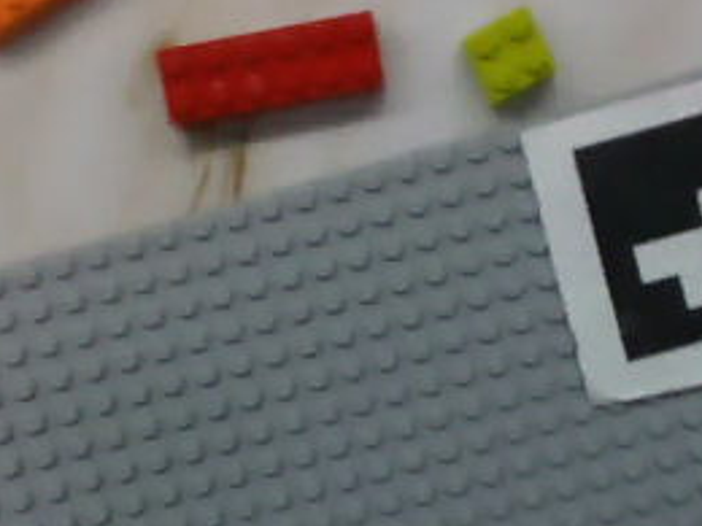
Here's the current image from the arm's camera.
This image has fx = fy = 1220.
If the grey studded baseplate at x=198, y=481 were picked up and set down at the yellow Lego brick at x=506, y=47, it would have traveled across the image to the right.
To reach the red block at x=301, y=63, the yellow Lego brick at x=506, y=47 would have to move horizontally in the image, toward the left.
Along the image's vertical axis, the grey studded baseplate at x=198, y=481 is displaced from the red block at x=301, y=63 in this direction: down.
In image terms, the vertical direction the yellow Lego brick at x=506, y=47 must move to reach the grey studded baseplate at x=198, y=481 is down.
